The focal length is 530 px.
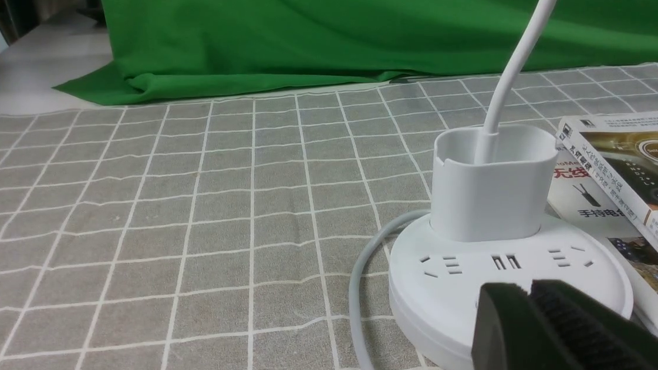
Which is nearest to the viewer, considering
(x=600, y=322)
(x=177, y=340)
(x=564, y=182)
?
(x=600, y=322)

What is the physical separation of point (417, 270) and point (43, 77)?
66.3cm

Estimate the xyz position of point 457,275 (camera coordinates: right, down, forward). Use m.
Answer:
(0.076, 0.054, 0.316)

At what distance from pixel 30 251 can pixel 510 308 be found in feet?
1.367

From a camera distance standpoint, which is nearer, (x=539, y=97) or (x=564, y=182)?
(x=564, y=182)

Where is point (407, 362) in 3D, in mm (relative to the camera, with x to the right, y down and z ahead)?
(45, 102, 307)

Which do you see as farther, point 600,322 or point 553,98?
point 553,98

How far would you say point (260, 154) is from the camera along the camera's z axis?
54.5cm

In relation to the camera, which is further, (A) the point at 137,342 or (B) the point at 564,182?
(B) the point at 564,182

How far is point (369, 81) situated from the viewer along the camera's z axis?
700 millimetres

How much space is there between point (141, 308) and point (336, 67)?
452 millimetres

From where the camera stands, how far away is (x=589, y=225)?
40.4cm

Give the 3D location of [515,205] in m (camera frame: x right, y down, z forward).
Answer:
(0.114, 0.012, 0.328)

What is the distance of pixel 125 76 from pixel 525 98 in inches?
19.97

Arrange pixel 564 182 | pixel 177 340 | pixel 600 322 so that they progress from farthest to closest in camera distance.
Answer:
1. pixel 564 182
2. pixel 177 340
3. pixel 600 322

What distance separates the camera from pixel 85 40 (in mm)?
887

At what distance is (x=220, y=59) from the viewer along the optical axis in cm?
70.6

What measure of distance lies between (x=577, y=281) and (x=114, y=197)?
382mm

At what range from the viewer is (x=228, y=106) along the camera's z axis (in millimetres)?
651

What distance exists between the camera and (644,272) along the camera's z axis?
0.349 m

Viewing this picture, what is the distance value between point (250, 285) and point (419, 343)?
12.8 cm

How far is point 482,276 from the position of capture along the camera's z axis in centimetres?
31.3

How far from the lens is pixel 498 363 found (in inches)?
3.91
